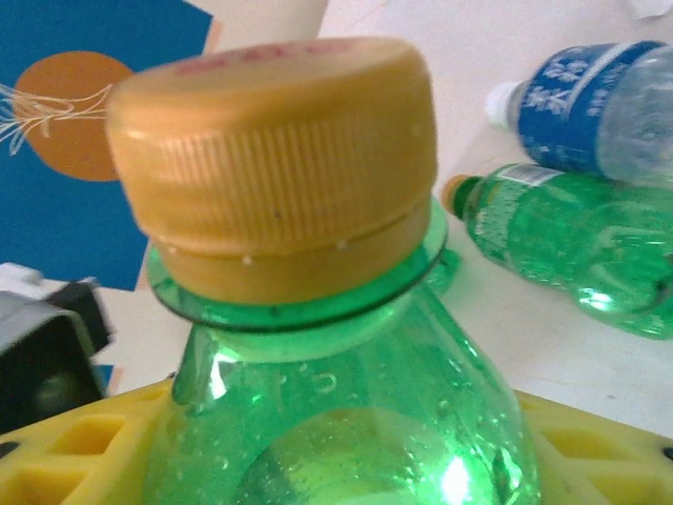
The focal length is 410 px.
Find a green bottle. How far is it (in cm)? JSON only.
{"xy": [330, 384], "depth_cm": 6.2}
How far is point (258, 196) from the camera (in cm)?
5.0
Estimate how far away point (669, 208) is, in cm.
15.6
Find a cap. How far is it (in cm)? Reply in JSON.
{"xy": [277, 163], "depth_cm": 4.9}
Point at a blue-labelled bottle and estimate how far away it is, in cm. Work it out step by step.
Pixel: (592, 113)
Edges: (579, 46), (579, 172)
Apparent size = 172 - 46 = 126 px
Physical size: about 6.1 cm
Depth = focal length * physical size / apparent size = 410 * 6.1 / 126 = 19.8 cm
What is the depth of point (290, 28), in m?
0.621
